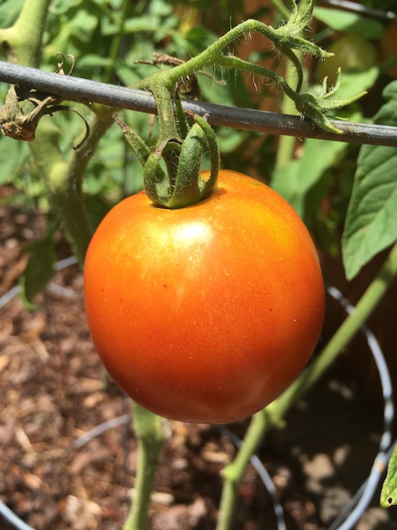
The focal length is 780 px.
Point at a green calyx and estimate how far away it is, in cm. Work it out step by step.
Position in the image: (178, 164)
Edges: (143, 178), (218, 149)
Size in the image = sqrt((218 - 143)**2 + (178 - 149)**2) = 80 px
Real size ~ 2.1 cm
Distance = focal length * real size / size in the image = 780 * 2.1 / 80 = 20.5 cm
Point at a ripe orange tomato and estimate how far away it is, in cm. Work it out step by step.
Position in the image: (204, 301)
Edges: (103, 361), (309, 239)
Size in the image = sqrt((309 - 103)**2 + (361 - 239)**2) = 239 px
Real size ~ 6.3 cm
Distance = focal length * real size / size in the image = 780 * 6.3 / 239 = 20.6 cm
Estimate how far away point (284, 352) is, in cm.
20.6
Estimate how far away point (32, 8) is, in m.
0.241
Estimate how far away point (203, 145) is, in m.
0.205
